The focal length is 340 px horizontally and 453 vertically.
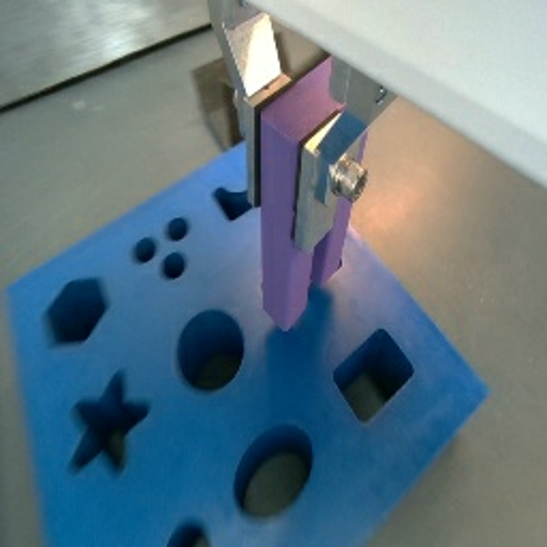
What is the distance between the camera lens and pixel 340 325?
21.3 centimetres

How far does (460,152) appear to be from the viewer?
0.35 metres

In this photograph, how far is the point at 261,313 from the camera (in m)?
0.22

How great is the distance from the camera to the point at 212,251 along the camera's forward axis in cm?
24.4

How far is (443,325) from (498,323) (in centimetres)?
4.4

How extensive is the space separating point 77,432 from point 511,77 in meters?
0.22

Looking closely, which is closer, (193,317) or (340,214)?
(340,214)

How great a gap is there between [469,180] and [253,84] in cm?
29.5

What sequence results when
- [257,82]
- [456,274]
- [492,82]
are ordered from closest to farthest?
[492,82]
[257,82]
[456,274]

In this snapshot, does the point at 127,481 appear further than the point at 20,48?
No

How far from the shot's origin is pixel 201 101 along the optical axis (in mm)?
386

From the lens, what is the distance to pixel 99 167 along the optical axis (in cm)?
36.6

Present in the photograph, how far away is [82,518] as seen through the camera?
0.17m

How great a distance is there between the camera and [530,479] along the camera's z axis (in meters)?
0.21

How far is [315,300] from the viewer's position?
222mm

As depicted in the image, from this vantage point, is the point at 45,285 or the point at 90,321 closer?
the point at 45,285

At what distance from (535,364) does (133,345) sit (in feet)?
0.95

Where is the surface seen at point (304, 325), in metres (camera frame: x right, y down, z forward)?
(0.024, 0.024, 0.214)

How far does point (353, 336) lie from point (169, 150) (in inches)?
10.52

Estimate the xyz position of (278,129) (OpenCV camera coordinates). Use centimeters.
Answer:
(0.4, -3.9, 11.9)

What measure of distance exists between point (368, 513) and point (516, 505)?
115 mm

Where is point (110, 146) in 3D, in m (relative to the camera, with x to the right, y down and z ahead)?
(-0.180, -0.112, 0.382)

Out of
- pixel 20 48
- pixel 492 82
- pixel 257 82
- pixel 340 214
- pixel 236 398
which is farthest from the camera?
pixel 20 48
